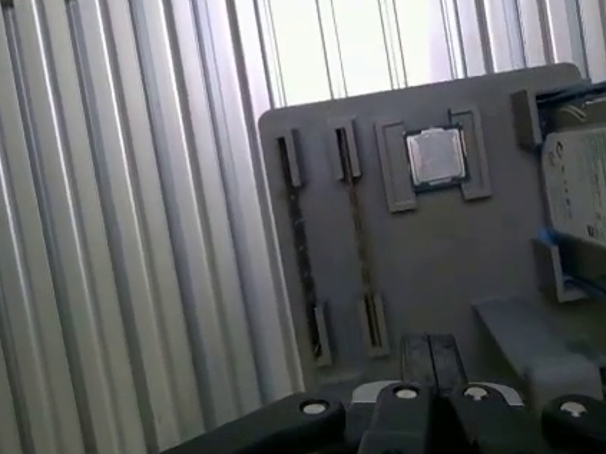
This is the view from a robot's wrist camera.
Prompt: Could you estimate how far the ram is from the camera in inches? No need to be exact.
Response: 14

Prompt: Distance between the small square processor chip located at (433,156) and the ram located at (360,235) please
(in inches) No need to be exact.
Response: 3

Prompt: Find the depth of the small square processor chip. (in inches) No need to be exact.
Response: 14

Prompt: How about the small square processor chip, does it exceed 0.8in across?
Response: yes

